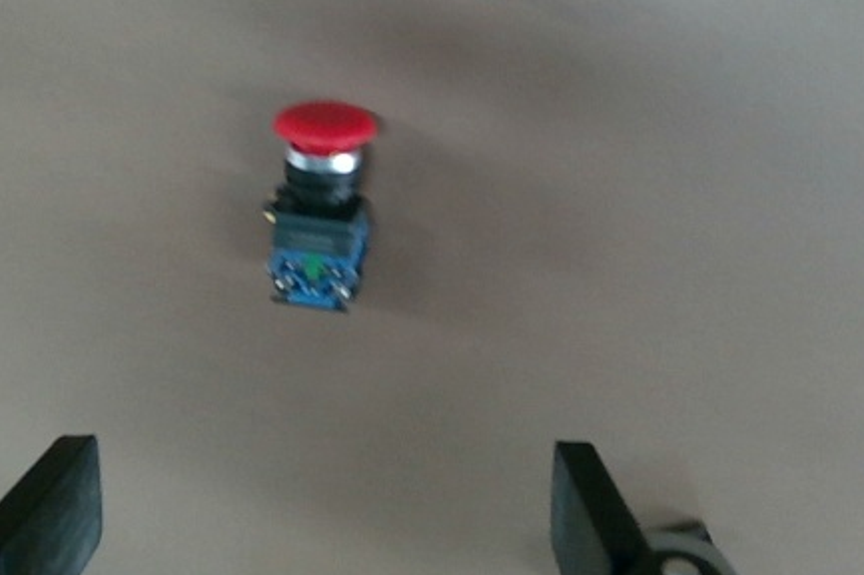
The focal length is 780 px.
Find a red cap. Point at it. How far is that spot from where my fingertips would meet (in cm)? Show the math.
Where the fingertips would meet: pixel (333, 460), depth ≈ 16.4 cm
Red cap: pixel (314, 126), depth ≈ 28.9 cm
Forward = object depth − fingertip depth = 28.9 − 16.4 = 12.5 cm
Right of the fingertips ≈ -1.5 cm
Down from the fingertips ≈ -7.9 cm
Straight-line distance = √(forward² + right² + down²) = √(12.5² + (-1.5)² + (-7.9)²) = 14.9 cm
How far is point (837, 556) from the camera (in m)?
0.352
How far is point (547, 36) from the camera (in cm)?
29.3
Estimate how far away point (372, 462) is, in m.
0.367
